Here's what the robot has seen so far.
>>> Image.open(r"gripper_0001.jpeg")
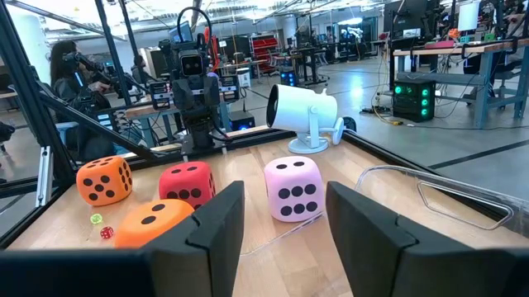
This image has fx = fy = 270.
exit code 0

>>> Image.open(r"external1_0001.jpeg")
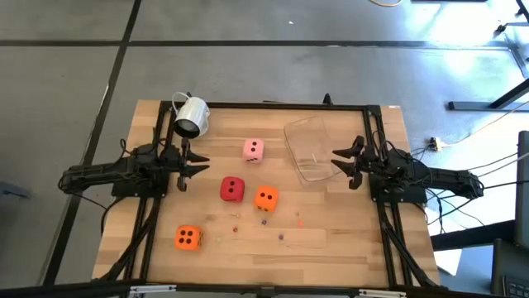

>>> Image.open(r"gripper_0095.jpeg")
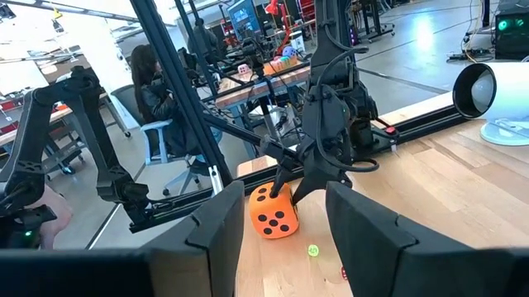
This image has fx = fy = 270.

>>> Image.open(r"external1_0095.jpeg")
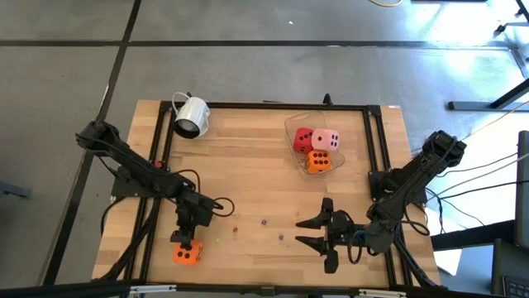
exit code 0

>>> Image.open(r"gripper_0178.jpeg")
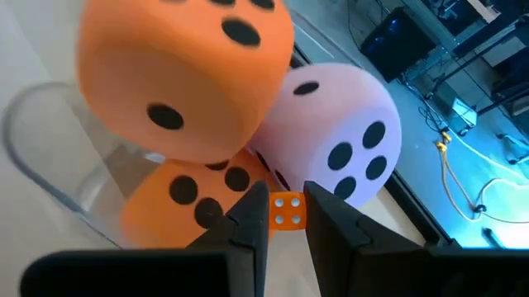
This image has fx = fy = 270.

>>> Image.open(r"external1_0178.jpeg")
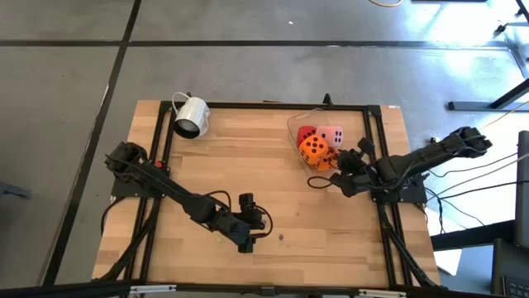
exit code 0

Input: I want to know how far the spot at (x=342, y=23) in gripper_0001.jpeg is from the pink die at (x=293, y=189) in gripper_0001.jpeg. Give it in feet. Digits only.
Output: 19.5
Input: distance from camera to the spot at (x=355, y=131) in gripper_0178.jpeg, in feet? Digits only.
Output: 0.5
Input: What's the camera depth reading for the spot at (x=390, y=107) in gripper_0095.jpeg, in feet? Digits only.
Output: 9.2
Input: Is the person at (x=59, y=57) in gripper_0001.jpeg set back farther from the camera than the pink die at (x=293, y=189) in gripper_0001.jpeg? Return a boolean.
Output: True
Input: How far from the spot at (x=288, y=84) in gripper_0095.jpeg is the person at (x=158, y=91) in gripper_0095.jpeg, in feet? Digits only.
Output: 3.3
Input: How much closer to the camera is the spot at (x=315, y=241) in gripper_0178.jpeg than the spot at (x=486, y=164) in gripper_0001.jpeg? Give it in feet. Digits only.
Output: 6.6
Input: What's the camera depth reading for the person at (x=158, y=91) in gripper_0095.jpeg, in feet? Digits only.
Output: 6.8
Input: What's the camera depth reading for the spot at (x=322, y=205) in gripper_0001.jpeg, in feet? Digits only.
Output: 1.3
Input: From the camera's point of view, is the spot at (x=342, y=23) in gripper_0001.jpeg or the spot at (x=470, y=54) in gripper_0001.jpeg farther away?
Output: spot at (x=342, y=23) in gripper_0001.jpeg
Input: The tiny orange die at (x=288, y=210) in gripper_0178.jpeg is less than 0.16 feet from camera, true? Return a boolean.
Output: False
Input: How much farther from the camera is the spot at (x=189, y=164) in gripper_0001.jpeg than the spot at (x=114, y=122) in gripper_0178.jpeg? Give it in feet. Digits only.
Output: 1.1
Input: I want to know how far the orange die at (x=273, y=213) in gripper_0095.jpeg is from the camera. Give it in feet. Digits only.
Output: 1.6
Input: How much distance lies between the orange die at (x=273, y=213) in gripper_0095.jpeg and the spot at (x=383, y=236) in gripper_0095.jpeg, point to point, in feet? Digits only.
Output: 1.4
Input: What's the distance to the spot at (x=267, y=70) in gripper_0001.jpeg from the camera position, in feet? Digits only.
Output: 18.6
